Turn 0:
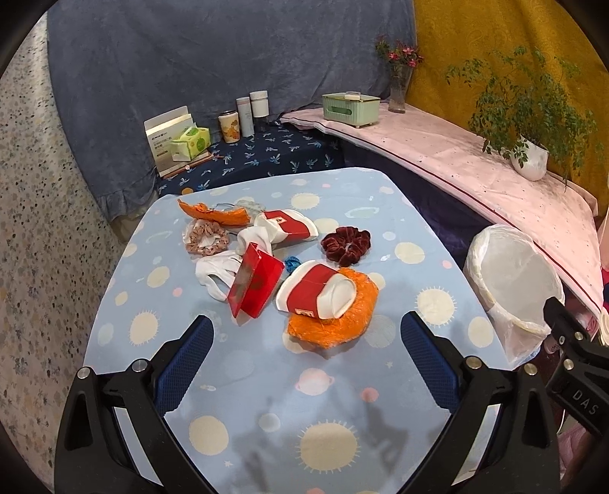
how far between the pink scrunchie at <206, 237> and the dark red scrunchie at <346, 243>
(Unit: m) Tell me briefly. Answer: They're about 0.253 m apart.
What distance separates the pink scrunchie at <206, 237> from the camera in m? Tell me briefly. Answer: Roughly 0.406 m.
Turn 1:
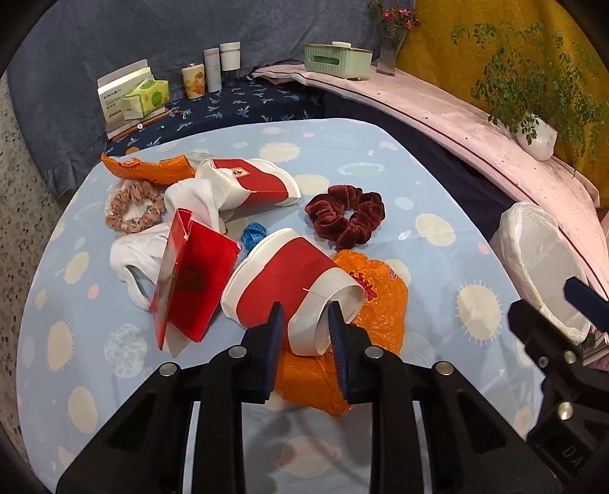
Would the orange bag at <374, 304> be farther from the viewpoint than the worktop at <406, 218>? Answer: No
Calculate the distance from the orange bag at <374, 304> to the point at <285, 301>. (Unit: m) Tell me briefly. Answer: ~0.065 m
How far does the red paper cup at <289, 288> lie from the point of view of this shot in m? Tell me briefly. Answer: Around 0.137 m.
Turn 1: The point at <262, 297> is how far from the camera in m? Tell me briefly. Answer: Roughly 0.142 m.
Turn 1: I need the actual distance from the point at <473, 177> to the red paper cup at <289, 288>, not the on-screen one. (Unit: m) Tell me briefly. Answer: Straight line: 0.575 m.
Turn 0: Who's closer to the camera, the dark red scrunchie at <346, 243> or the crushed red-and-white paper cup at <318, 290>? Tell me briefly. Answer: I'd say the crushed red-and-white paper cup.
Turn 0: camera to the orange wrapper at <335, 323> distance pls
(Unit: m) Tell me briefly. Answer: Maybe 0.276 m.
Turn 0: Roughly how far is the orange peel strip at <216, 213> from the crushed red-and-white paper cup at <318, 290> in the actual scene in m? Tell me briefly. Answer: 0.223 m
